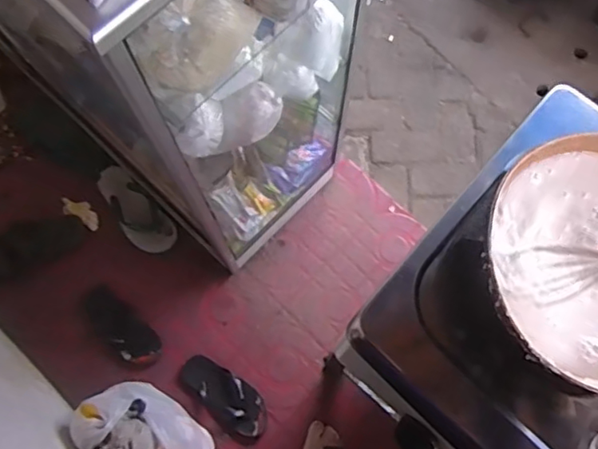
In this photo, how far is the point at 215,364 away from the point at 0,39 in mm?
914

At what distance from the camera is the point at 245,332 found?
1.323 m

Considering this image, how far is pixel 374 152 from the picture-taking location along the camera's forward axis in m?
1.535

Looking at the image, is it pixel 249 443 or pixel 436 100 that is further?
pixel 436 100

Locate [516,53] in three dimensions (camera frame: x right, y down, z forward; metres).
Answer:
(0.609, -0.477, 1.568)

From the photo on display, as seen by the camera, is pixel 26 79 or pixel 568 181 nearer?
pixel 568 181

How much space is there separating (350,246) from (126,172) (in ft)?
1.881

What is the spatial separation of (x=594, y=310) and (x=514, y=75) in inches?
46.84

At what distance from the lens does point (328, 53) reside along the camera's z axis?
863 millimetres

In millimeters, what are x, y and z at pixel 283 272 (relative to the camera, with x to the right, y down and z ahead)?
(-35, 115, 1348)

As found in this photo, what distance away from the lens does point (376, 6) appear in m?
1.622

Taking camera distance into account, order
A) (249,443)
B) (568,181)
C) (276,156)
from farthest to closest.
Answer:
1. (249,443)
2. (276,156)
3. (568,181)

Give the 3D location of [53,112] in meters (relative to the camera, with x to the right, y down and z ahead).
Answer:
(-0.597, -0.274, 1.406)

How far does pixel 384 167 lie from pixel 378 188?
15.4 cm

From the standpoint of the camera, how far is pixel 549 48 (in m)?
1.582

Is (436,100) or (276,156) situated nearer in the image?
(276,156)

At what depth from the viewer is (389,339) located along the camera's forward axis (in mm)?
600

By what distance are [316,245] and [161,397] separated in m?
0.484

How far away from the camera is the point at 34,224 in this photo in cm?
137.9

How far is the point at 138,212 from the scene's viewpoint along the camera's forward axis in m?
1.353

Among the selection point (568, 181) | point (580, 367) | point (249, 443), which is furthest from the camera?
point (249, 443)

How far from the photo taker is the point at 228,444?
124.8cm
